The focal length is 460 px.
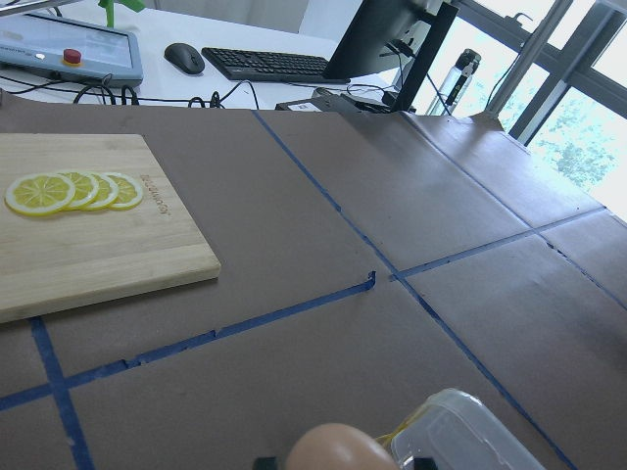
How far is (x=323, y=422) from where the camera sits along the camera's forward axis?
39.0cm

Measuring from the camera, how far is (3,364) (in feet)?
1.08

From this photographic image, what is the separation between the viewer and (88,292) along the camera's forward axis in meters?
0.38

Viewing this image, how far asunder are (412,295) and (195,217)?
28.0 cm

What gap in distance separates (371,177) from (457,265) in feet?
0.69

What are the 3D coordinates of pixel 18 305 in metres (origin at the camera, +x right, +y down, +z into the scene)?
(-0.227, 0.052, 0.349)

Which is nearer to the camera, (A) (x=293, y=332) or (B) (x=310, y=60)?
(A) (x=293, y=332)

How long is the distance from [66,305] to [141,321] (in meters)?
0.06

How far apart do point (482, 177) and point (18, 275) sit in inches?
33.39

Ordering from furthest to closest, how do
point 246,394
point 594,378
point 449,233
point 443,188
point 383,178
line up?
point 443,188 → point 383,178 → point 449,233 → point 594,378 → point 246,394

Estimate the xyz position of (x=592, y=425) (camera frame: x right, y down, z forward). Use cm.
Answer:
(31.3, 21.2, 51.0)

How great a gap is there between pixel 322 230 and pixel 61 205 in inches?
11.97

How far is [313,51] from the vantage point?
1.49m

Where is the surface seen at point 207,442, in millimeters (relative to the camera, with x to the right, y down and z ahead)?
(-80, 153, 342)

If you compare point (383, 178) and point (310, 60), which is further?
point (310, 60)

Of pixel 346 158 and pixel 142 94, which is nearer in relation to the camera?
pixel 346 158

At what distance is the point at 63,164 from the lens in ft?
1.59

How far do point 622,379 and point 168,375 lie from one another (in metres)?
0.58

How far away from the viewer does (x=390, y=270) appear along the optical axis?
58.9 cm

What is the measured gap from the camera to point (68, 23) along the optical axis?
0.95m

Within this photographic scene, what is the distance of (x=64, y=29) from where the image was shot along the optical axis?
921 mm

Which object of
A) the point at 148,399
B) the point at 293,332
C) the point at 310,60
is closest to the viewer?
the point at 148,399

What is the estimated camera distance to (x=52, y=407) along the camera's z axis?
0.32 m
